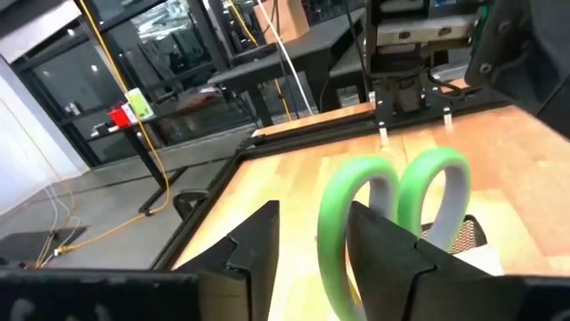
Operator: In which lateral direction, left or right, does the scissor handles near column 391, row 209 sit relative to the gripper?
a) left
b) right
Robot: b
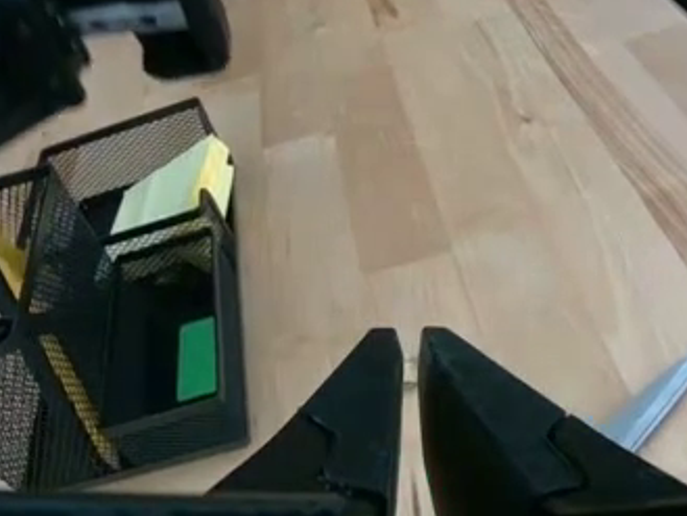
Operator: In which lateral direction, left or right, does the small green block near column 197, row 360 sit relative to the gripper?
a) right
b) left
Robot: b
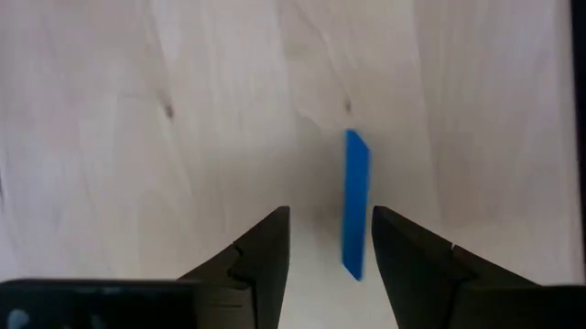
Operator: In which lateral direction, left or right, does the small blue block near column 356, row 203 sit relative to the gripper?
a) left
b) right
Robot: b
